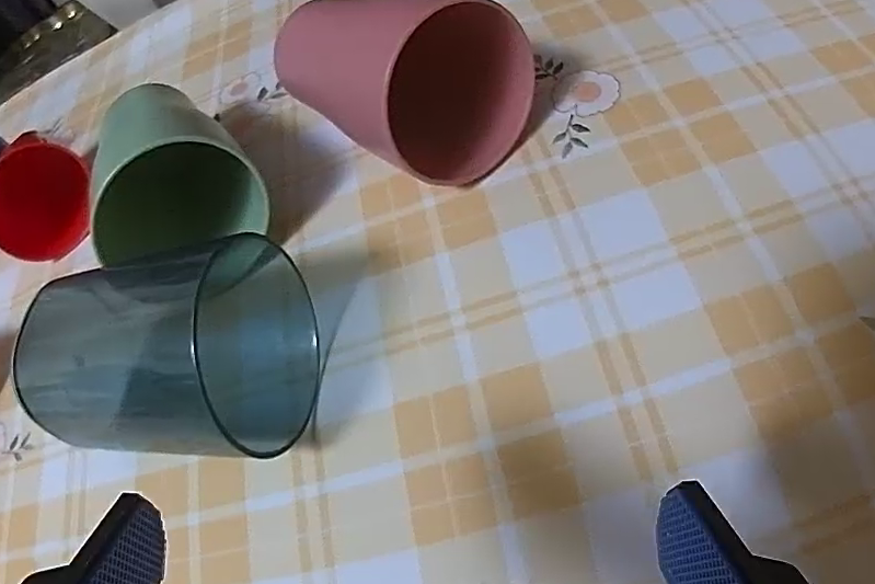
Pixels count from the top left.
Carrying the red cup located at x=34, y=192 to the dark teal translucent cup located at x=181, y=351 means a horizontal move to the right in the frame.
To reach the green cup located at x=174, y=182, the pink cup located at x=429, y=79 would have to move horizontally in the image, toward the left.
In image terms, the vertical direction the green cup located at x=174, y=182 must move to reach the pink cup located at x=429, y=79 is up.
